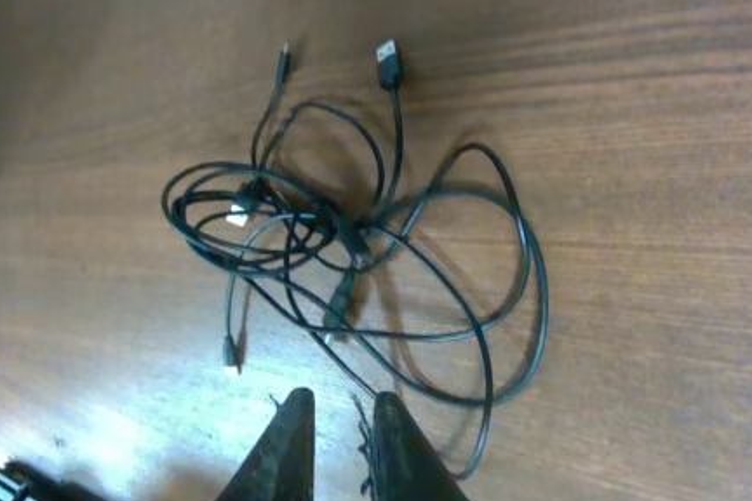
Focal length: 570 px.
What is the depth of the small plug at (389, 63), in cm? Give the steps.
Real span ≈ 2.8 cm
Endpoints: (387, 42), (392, 89)
Span in pixels = √((392 - 387)² + (89 - 42)²) = 47 px
Depth = focal length × real span / span in pixels = 570 × 2.8 / 47 = 34.0 cm
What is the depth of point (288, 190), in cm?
37.5
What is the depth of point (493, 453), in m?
0.285
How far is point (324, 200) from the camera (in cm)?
34.8
